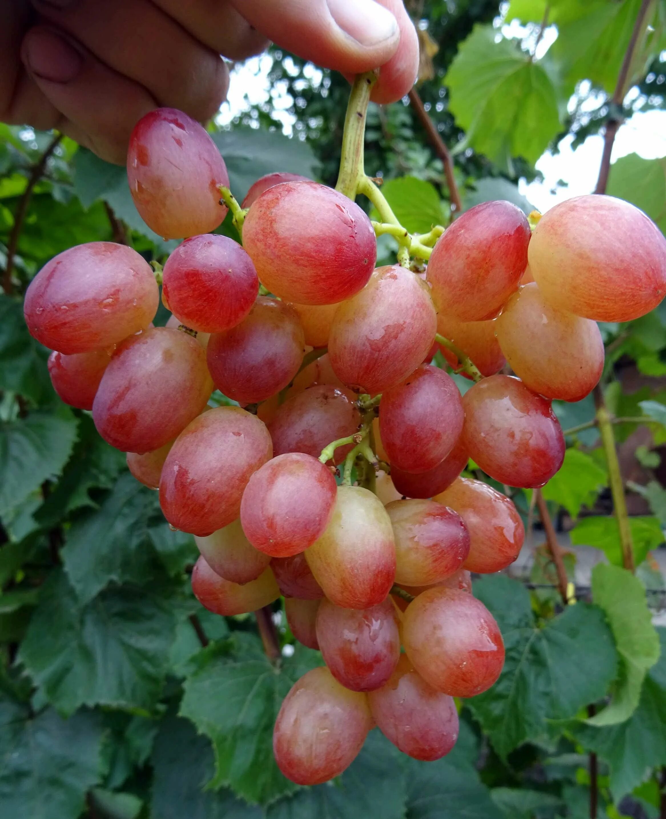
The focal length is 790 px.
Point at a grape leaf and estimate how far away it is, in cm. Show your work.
Position in the image: (541, 665)
Edges: (505, 757), (567, 606)
Size in pixels = √((567 − 505)² + (757 − 606)²) = 163 px
Physical size ≈ 6.0 cm
Depth = focal length × physical size / size in pixels = 790 × 6.0 / 163 = 29.1 cm
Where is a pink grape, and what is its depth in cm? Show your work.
Position in the image: (90, 297)
Edges: (26, 320), (154, 276)
Size in pixels = √((154 − 26)² + (320 − 276)²) = 135 px
Physical size ≈ 3.0 cm
Depth = focal length × physical size / size in pixels = 790 × 3.0 / 135 = 17.6 cm
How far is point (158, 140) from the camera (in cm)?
18.3
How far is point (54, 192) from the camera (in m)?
0.383
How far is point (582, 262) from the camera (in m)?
0.162
